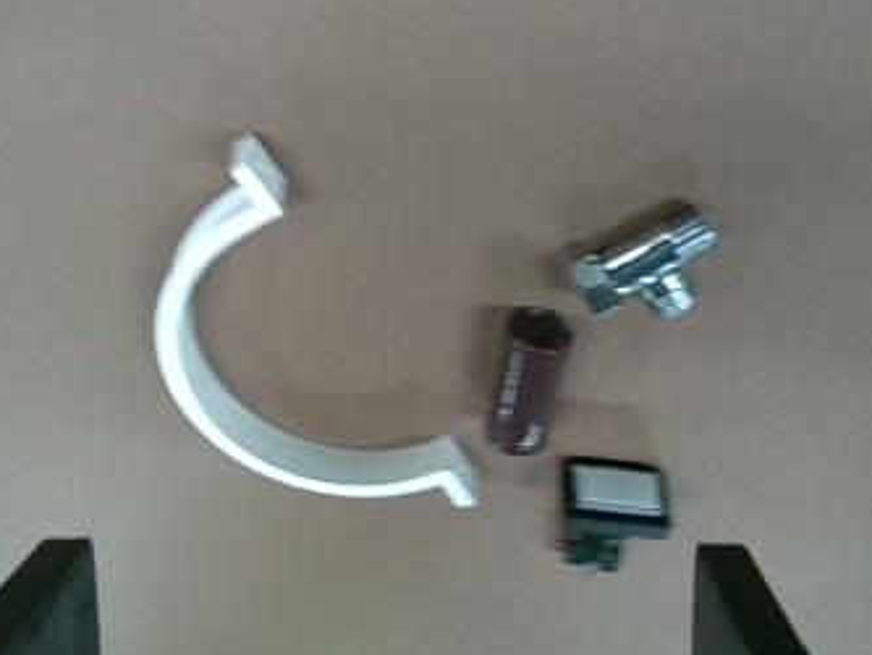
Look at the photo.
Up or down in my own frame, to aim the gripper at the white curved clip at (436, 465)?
down
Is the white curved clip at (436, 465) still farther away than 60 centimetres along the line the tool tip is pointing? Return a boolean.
false
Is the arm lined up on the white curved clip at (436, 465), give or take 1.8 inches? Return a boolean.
false
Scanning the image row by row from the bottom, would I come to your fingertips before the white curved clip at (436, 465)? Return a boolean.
true
